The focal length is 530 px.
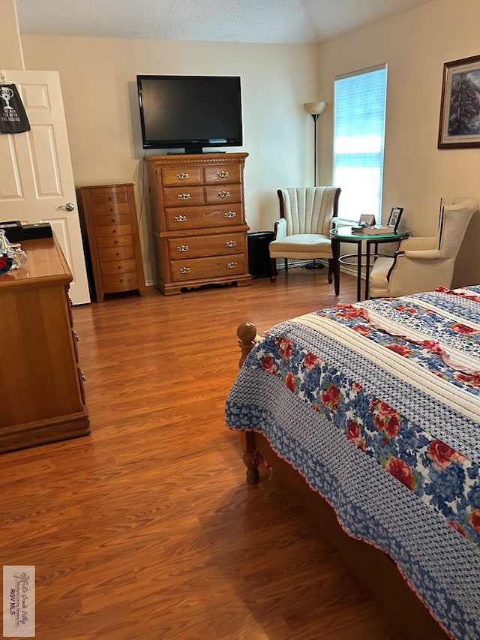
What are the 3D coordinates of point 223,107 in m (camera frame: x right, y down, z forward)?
(-0.16, -2.16, 5.39)

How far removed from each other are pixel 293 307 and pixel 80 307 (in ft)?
6.64

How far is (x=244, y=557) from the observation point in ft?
6.29

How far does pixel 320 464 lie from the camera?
1.66m

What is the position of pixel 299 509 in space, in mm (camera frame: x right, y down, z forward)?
(242, 770, 2150)

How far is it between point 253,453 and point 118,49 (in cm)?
448

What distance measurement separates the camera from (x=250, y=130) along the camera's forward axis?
5891mm

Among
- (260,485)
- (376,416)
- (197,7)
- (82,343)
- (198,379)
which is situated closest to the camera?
(376,416)

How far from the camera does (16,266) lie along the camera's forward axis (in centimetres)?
270

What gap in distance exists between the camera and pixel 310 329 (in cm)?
193

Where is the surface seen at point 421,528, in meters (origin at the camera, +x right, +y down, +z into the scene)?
(0.43, 0.49, 1.25)

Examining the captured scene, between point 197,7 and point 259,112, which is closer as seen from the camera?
point 197,7

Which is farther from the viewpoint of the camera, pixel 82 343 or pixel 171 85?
pixel 171 85

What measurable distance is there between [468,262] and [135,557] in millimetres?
3651

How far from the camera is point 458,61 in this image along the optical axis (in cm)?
417

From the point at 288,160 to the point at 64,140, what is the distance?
259 cm

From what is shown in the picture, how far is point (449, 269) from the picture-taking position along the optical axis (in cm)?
405

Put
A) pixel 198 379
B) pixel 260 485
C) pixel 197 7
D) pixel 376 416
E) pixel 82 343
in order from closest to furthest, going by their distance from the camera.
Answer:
pixel 376 416, pixel 260 485, pixel 198 379, pixel 82 343, pixel 197 7

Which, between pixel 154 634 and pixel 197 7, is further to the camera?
pixel 197 7

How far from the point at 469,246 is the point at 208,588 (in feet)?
11.9

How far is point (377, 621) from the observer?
5.38ft

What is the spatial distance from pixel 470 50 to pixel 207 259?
291 centimetres

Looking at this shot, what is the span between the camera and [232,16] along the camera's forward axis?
5070 mm
